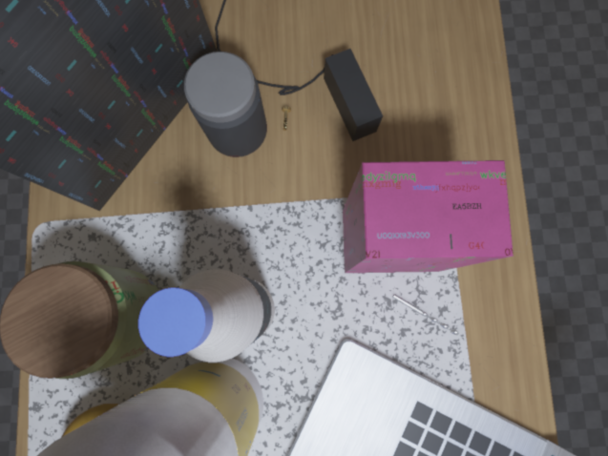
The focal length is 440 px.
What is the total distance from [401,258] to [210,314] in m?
0.126

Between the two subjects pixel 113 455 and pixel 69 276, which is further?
pixel 69 276

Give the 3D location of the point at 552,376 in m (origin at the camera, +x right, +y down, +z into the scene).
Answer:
(0.589, 0.352, 1.047)

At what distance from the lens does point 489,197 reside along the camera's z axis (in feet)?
0.918

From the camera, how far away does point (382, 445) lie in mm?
395

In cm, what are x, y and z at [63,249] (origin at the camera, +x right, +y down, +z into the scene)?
(-23.8, 2.1, 43.7)

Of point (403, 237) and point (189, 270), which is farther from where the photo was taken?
point (189, 270)

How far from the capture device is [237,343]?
0.895 ft

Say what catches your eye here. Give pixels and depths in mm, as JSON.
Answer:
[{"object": "jar", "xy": [74, 319], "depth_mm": 312}, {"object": "bottle", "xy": [211, 315], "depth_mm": 212}, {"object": "block", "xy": [351, 94], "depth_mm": 420}]

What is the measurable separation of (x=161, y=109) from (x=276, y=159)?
4.75 inches

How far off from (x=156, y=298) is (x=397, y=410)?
0.932ft

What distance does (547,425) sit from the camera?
16.11 inches

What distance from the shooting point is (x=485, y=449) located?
1.290 feet

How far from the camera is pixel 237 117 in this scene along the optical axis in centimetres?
36.4

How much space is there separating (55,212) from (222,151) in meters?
0.180

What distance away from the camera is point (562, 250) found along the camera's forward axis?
1095mm

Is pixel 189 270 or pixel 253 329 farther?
pixel 189 270

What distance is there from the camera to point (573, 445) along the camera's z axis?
3.355 feet
